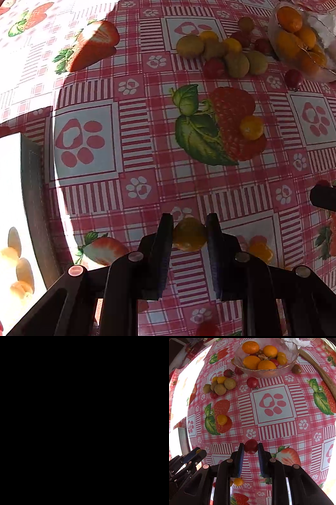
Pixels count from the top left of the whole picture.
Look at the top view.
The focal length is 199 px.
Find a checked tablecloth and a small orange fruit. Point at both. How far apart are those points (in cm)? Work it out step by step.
Checked tablecloth: at (137, 129), depth ≈ 16.1 cm
Small orange fruit: at (189, 234), depth ≈ 11.9 cm
Offset across the image ≈ 8.7 cm
Depth offset = 16.1 - 11.9 = 4.2 cm
Distance = √(offset across the image² + depth offset²) = √(8.7² + 4.2²) = 9.7 cm
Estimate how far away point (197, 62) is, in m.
0.183
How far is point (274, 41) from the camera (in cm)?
18.5
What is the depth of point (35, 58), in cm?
15.6
